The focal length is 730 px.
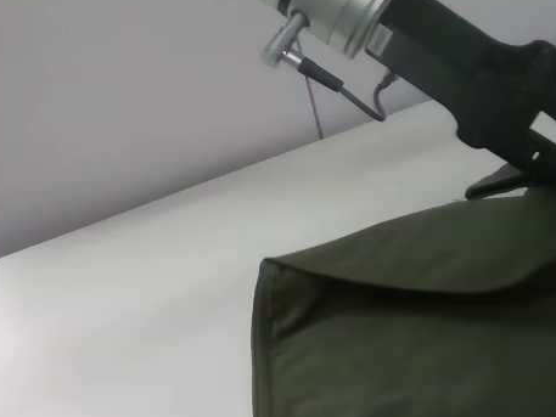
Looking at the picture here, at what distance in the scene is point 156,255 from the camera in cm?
68.4

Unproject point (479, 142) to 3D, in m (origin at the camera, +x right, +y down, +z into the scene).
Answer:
(0.126, -0.041, 0.461)

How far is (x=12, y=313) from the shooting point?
0.651 metres

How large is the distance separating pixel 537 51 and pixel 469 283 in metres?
0.151

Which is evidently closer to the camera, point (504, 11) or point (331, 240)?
point (331, 240)

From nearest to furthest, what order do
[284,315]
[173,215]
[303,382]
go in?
[303,382]
[284,315]
[173,215]

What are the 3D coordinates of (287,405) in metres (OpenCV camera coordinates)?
(0.006, 0.113, 0.421)

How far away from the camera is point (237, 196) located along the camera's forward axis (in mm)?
774

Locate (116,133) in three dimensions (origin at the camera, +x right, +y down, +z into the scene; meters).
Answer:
(-0.178, -0.083, 0.817)

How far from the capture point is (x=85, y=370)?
527 millimetres

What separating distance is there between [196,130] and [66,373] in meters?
0.380

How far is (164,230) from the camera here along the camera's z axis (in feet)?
2.419

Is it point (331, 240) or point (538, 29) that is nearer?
point (331, 240)

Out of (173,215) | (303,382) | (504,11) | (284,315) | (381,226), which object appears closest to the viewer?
(303,382)

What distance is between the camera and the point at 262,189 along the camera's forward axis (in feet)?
2.541

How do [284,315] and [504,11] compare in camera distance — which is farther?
[504,11]

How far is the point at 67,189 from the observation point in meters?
0.824

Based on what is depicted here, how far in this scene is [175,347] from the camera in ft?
1.717

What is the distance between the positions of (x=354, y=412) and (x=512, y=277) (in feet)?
0.496

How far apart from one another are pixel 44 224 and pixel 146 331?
328 millimetres

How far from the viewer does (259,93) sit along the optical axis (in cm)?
84.9

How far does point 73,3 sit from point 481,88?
469 millimetres

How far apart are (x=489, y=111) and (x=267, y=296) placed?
7.92 inches
